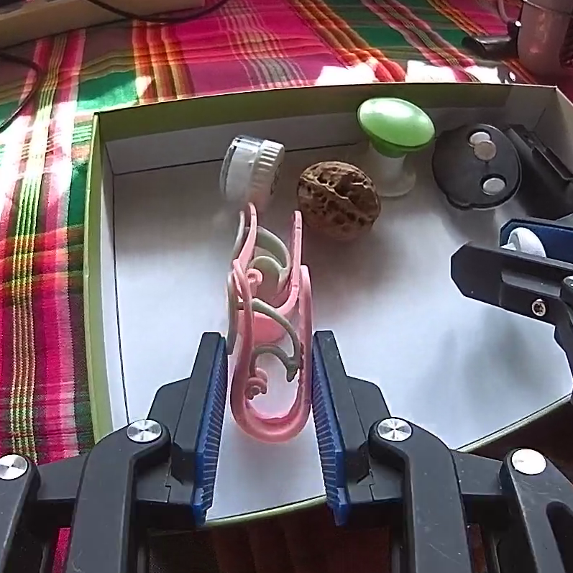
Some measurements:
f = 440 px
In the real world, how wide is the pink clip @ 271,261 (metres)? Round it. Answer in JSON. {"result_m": 0.02}
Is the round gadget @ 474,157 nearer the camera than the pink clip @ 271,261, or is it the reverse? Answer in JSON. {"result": "pink clip"}
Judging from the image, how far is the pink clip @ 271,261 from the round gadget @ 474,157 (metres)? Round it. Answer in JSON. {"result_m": 0.11}
